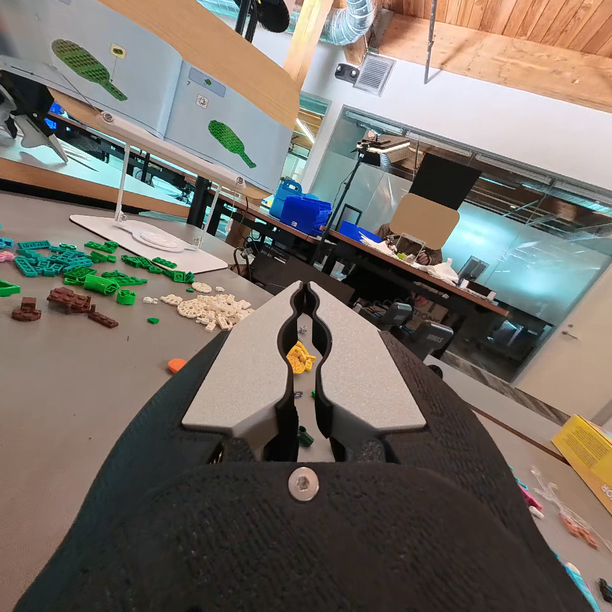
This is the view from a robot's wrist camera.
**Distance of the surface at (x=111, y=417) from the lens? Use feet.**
The surface at (x=111, y=417) is at a depth of 0.5 feet.

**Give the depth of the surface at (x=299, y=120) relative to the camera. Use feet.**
From where the picture was taken, the surface at (x=299, y=120) is about 13.0 feet away.

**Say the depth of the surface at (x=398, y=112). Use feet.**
The z-distance from the camera to the surface at (x=398, y=112) is 11.0 feet.

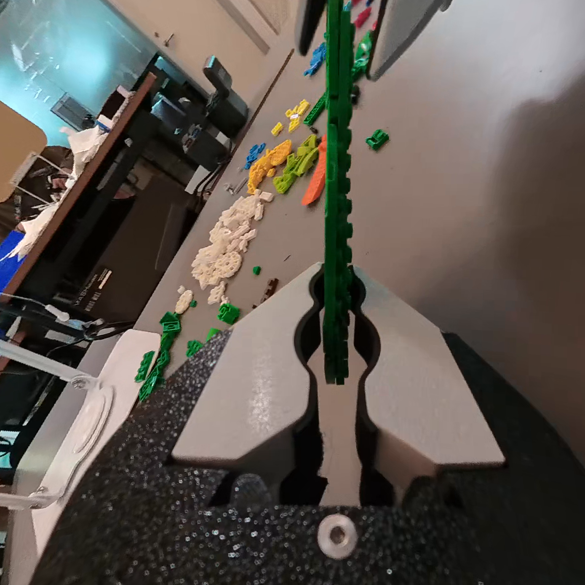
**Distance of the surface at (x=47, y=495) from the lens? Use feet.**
The surface at (x=47, y=495) is at a depth of 1.2 feet.

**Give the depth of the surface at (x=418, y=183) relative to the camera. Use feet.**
From where the picture was taken, the surface at (x=418, y=183) is about 0.7 feet away.

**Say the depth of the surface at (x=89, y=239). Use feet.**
The z-distance from the camera to the surface at (x=89, y=239) is 5.6 feet.

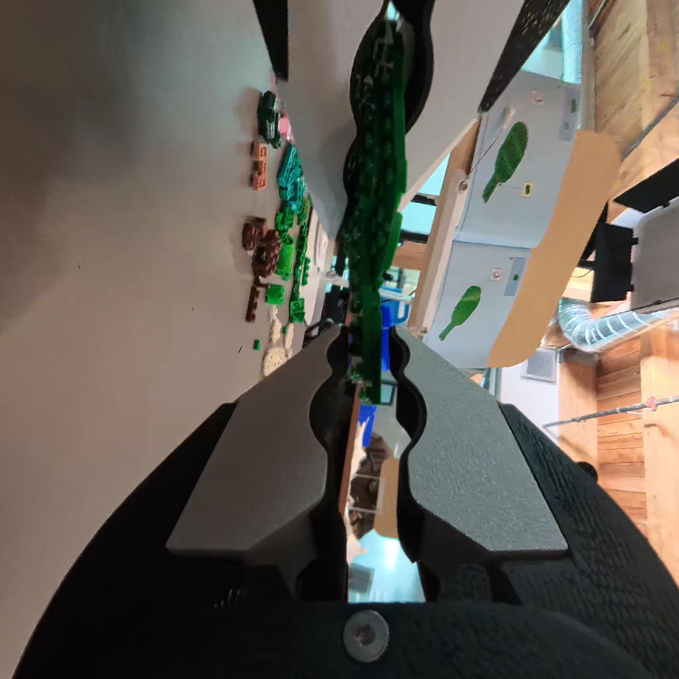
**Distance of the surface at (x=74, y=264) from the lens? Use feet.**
The surface at (x=74, y=264) is at a depth of 0.4 feet.

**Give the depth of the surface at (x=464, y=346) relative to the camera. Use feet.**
From where the picture was taken, the surface at (x=464, y=346) is about 1.9 feet away.

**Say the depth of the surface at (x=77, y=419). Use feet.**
The z-distance from the camera to the surface at (x=77, y=419) is 0.4 feet.

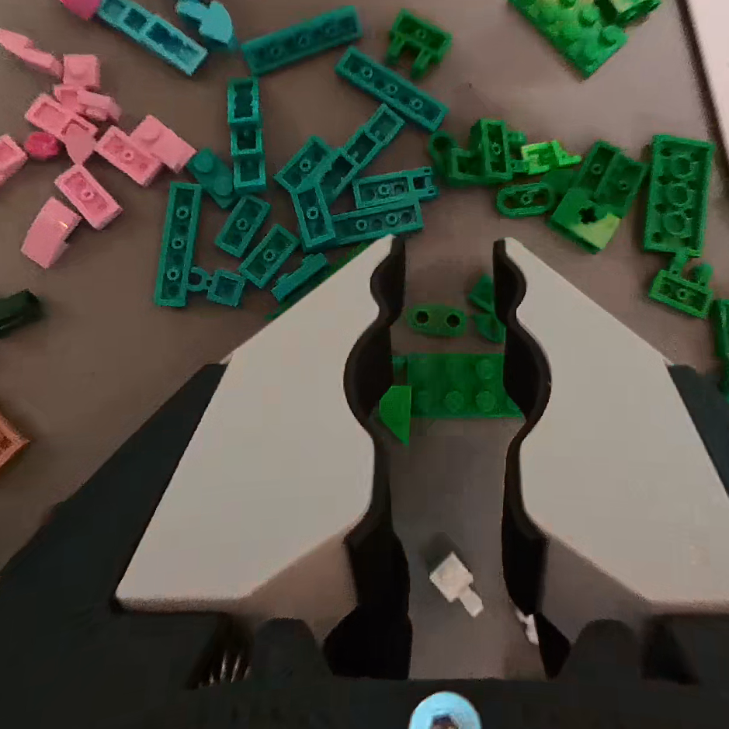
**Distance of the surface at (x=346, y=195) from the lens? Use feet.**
The surface at (x=346, y=195) is at a depth of 0.5 feet.

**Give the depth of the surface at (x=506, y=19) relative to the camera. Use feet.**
From where the picture was taken, the surface at (x=506, y=19) is about 0.5 feet away.

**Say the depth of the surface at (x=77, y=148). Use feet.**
The z-distance from the camera to the surface at (x=77, y=148) is 0.6 feet.

